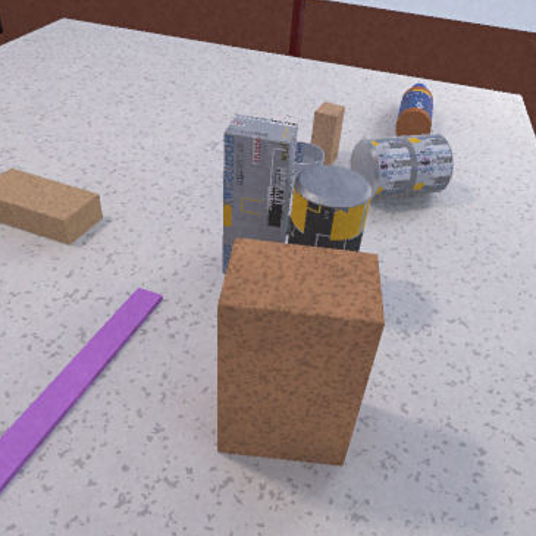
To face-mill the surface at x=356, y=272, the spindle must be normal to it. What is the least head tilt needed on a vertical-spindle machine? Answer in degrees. approx. 0°
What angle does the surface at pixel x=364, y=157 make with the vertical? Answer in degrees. approx. 1°
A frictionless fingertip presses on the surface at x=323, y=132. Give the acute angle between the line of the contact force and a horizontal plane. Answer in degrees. approx. 0°
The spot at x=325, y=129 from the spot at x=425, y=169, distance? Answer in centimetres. approx. 14cm
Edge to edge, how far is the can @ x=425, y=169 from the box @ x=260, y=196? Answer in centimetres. approx. 15cm
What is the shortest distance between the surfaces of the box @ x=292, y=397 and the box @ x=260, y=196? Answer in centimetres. approx. 13cm
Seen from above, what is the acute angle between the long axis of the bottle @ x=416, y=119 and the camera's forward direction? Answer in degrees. approx. 13°
